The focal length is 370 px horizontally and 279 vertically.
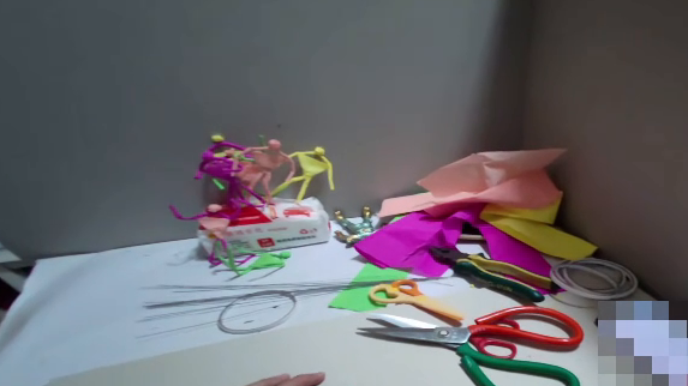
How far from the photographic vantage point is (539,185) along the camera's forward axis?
49.5 centimetres

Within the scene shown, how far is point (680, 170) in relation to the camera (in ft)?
1.486

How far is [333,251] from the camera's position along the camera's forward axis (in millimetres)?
565

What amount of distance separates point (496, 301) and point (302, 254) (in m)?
0.302

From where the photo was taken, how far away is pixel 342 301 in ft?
1.443

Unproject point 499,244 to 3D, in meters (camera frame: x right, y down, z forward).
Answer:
(0.208, 0.090, 0.480)

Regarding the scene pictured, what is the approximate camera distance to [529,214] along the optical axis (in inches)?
19.66

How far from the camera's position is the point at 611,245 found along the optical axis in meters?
0.420

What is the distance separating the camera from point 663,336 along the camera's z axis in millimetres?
254

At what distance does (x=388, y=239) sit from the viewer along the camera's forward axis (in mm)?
534

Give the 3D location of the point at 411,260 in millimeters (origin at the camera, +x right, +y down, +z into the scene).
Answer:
(87, 120, 500)

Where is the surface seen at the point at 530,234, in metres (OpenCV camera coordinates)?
(0.253, 0.072, 0.476)

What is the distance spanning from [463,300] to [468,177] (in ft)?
0.809

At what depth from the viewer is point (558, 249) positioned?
0.441 m
